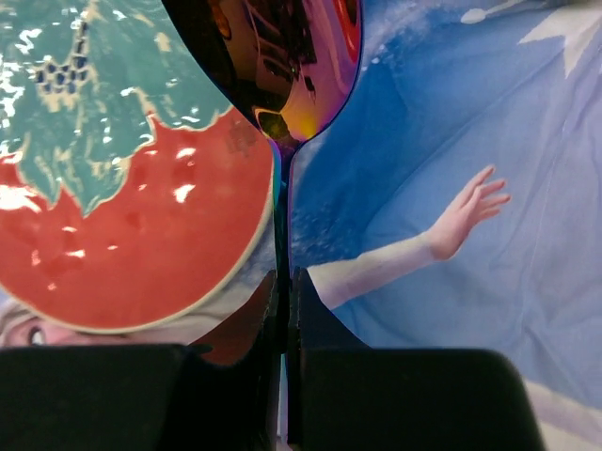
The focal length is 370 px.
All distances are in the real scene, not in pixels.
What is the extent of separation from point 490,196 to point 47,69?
24.5cm

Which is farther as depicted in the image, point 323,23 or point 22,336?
point 22,336

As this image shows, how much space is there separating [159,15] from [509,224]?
200 millimetres

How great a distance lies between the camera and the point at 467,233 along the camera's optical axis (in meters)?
0.173

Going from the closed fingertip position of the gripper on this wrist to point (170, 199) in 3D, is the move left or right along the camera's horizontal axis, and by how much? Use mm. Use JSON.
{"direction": "left", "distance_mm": 66}

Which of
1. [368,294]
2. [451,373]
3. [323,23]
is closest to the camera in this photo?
[451,373]

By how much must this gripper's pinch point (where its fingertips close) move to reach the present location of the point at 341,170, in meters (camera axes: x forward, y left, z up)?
(0.034, -0.024, 0.048)

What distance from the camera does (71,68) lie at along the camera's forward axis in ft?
0.670

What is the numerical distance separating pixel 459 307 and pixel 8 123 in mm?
271

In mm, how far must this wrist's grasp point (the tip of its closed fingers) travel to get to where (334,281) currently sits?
50

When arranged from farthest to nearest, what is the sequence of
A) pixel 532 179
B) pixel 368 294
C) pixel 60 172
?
pixel 60 172 → pixel 368 294 → pixel 532 179

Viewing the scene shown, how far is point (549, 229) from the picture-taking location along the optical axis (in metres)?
0.166

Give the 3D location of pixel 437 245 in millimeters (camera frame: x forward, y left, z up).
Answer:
(176, -64, -8)

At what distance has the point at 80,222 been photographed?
0.709ft

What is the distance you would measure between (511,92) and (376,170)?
6.6 cm

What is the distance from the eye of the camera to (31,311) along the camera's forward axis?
23.0cm

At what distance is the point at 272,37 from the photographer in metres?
0.099

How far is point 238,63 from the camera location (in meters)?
0.099

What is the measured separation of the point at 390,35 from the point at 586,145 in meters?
0.098

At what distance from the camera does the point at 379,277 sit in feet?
0.614

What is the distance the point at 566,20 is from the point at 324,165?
0.383 ft

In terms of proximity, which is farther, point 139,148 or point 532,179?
point 139,148

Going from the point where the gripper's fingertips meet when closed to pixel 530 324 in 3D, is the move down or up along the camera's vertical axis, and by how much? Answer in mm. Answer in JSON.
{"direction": "down", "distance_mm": 26}

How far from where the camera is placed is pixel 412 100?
171 mm

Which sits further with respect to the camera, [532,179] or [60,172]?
[60,172]

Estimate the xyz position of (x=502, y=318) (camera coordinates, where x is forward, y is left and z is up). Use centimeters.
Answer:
(17.6, -9.5, -4.3)

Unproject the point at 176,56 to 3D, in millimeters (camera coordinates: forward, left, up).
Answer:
(189, 65, 88)
